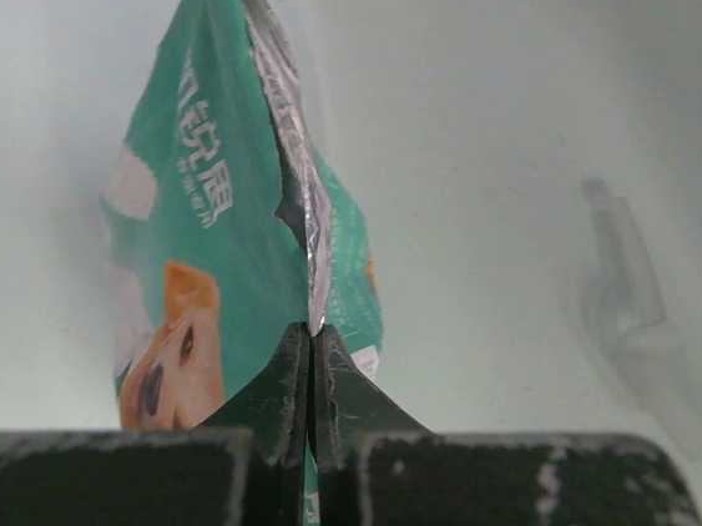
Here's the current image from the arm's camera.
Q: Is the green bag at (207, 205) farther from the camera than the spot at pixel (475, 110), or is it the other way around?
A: The spot at pixel (475, 110).
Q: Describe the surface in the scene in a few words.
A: a plain, pale whitish-grey surface
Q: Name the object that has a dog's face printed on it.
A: a teal-green plastic bag or pouch
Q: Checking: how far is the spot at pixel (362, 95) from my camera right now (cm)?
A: Roughly 51 centimeters.
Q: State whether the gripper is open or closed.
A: The gripper is closed, with its fingertips together.
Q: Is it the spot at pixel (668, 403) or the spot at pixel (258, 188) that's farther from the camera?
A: The spot at pixel (668, 403).
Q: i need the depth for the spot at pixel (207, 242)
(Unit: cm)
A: Roughly 19 centimeters.
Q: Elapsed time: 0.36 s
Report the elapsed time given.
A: The elapsed time is 0.36 s.
